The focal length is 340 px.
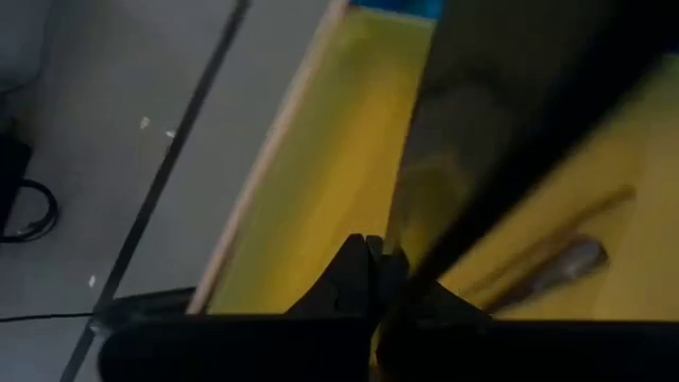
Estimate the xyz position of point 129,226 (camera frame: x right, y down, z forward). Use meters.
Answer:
(-0.855, 0.131, 1.376)

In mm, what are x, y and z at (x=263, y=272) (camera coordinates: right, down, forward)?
(-52, 52, 228)

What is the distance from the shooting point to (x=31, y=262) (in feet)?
4.999

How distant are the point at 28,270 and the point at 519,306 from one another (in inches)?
79.91

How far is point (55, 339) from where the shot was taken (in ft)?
4.603

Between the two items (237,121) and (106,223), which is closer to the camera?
(237,121)

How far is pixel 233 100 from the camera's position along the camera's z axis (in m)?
1.322

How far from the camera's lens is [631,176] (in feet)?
0.592

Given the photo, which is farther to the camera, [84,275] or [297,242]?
[84,275]

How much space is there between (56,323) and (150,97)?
102.4cm

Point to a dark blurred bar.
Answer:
[499, 117]

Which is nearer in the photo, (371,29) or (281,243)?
(371,29)

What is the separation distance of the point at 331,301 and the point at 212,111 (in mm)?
1416

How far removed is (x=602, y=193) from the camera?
184mm

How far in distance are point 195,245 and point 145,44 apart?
3.217ft

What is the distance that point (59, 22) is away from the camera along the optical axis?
1.776 meters

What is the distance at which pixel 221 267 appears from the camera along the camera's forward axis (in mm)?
199

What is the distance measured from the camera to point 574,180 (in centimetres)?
18.9
